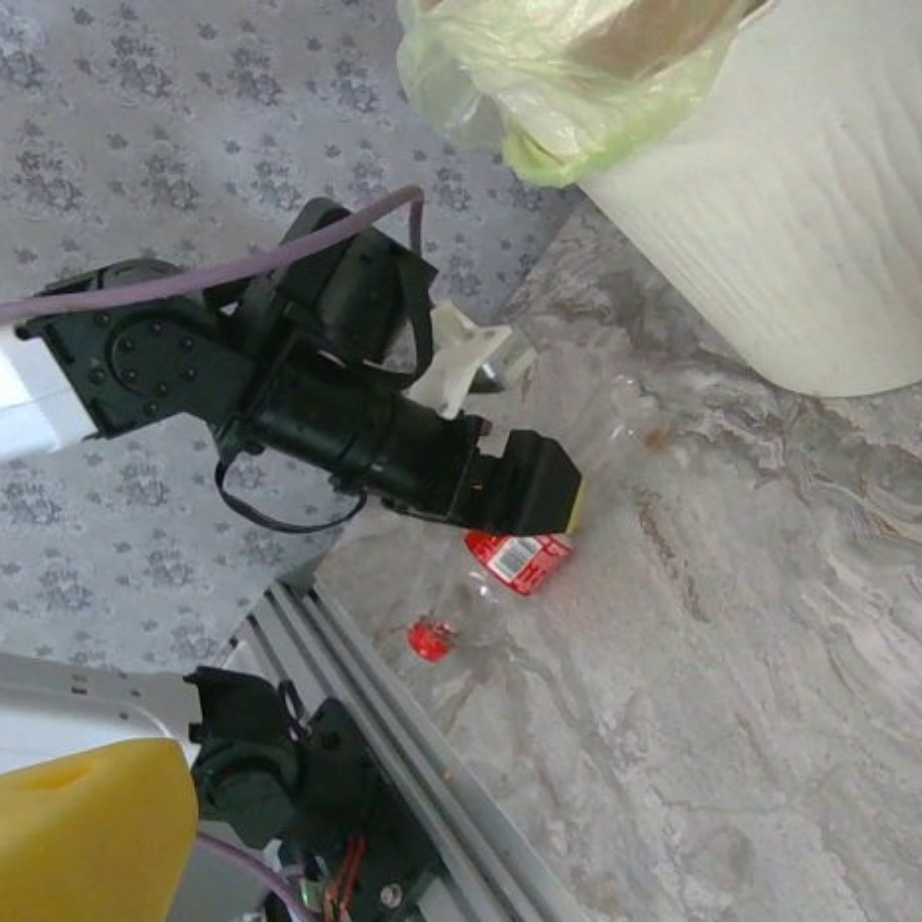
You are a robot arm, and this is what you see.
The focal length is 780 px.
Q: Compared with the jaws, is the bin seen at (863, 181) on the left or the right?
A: It's right for the bin seen at (863, 181).
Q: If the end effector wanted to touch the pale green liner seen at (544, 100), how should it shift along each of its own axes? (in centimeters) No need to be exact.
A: Move the gripper 1cm to the left, 8cm up and 28cm forward.
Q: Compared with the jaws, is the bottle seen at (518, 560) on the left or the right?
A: It's left for the bottle seen at (518, 560).
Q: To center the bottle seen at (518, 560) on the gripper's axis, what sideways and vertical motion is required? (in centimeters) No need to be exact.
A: Aligning the claw with the bottle seen at (518, 560) in the tool frame takes 3cm to the left and 20cm down.
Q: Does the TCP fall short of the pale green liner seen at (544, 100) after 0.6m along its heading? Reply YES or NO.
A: NO
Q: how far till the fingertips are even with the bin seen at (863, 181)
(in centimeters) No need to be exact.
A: 28cm.
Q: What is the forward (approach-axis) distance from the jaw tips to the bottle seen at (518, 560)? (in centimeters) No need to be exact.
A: 38cm.
